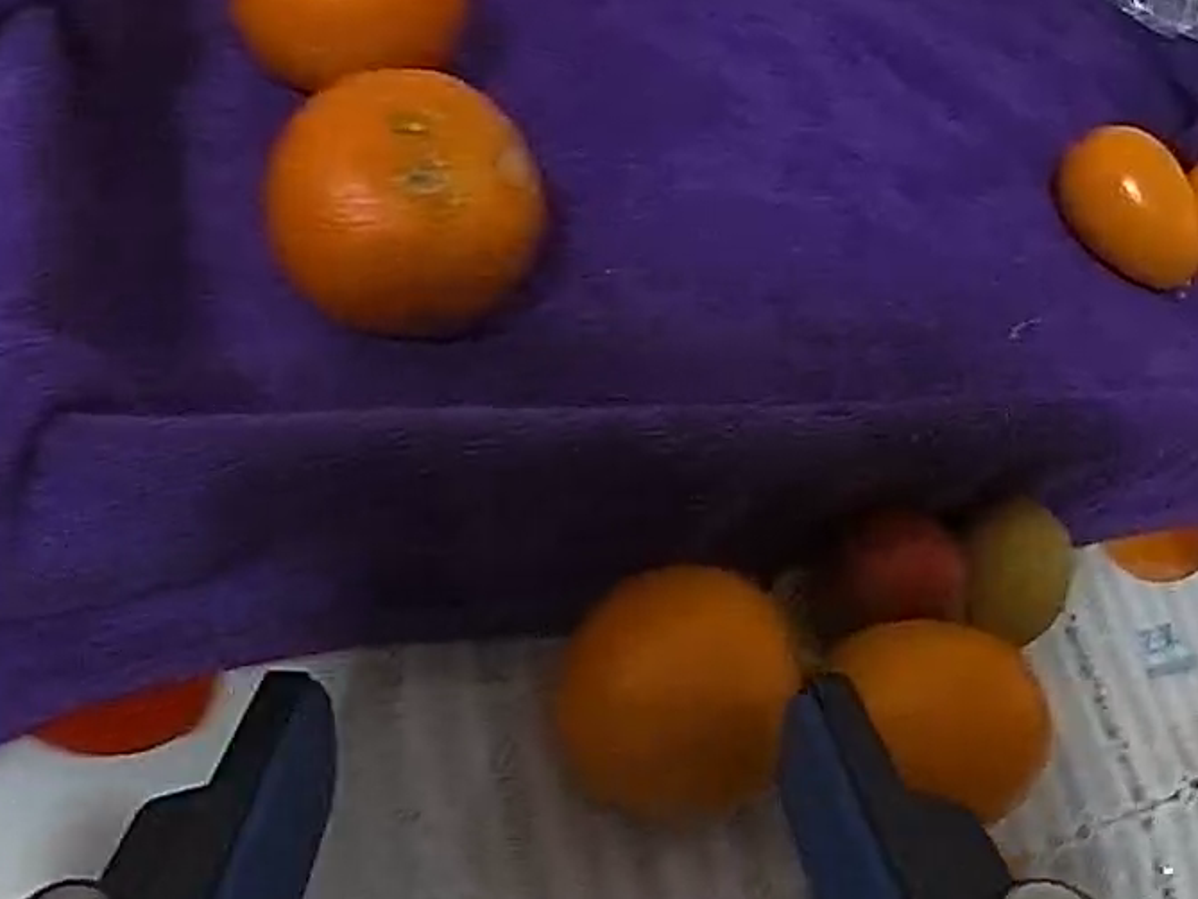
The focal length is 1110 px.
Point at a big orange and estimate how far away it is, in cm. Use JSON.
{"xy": [683, 667], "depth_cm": 12.8}
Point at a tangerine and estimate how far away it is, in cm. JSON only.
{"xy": [1120, 181], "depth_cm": 23.0}
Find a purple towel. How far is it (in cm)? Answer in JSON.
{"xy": [792, 61], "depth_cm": 24.8}
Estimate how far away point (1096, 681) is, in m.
0.180
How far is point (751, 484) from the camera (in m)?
0.141
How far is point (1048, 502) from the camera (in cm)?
17.1
